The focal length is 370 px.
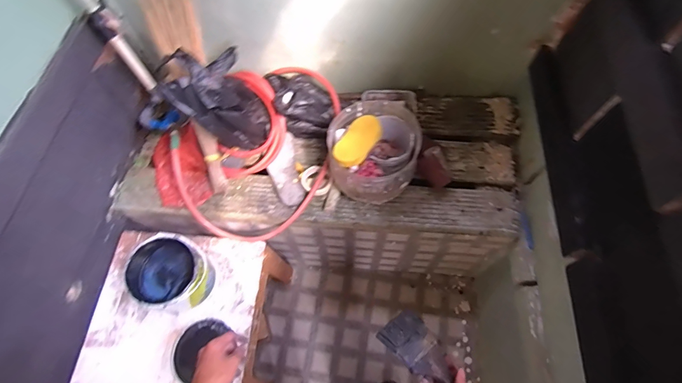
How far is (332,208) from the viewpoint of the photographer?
3.619ft

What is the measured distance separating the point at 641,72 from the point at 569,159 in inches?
10.61

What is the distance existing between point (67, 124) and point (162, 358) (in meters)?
0.657

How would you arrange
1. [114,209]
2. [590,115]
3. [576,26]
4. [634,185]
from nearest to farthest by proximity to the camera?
[634,185], [590,115], [576,26], [114,209]

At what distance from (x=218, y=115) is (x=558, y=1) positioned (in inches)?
36.01

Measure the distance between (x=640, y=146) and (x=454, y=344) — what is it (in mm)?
1053

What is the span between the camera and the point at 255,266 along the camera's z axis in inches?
44.69

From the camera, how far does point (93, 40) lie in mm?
977

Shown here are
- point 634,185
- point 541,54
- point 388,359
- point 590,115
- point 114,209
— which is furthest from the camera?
point 388,359

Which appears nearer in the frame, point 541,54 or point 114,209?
point 541,54

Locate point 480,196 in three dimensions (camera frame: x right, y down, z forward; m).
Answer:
(0.428, 0.015, 1.131)

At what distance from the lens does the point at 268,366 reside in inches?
57.30

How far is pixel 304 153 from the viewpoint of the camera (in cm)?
120.7

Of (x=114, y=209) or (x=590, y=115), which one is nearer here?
(x=590, y=115)

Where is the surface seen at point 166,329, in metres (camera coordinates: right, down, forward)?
(-0.487, 0.386, 1.071)

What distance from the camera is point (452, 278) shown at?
1.564 m

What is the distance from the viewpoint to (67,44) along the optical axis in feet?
3.013

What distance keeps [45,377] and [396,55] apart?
50.25 inches

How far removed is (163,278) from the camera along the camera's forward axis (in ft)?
3.311

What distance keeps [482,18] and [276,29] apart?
57.8 centimetres

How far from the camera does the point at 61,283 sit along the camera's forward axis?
1012 mm

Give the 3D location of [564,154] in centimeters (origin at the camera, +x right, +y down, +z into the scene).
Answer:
(56.3, -9.3, 92.1)

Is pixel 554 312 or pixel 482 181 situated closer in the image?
pixel 554 312
